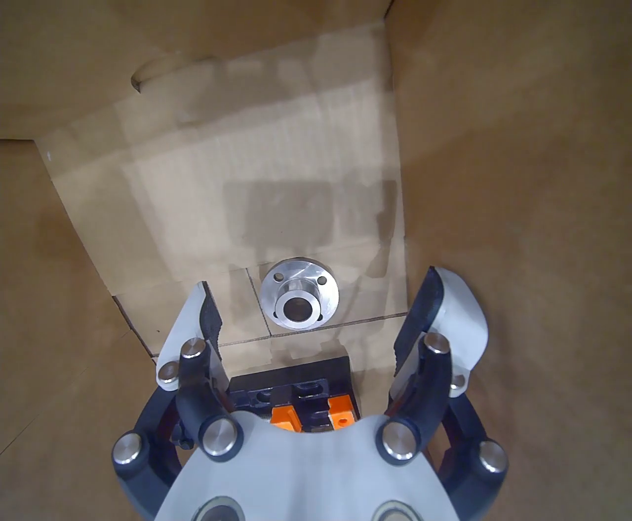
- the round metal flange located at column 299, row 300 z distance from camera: 0.17 meters
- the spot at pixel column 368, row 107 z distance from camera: 0.13 meters
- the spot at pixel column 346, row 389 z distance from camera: 0.19 meters
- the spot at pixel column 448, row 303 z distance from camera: 0.08 meters
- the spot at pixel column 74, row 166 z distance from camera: 0.14 meters
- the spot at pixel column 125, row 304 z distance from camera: 0.18 meters
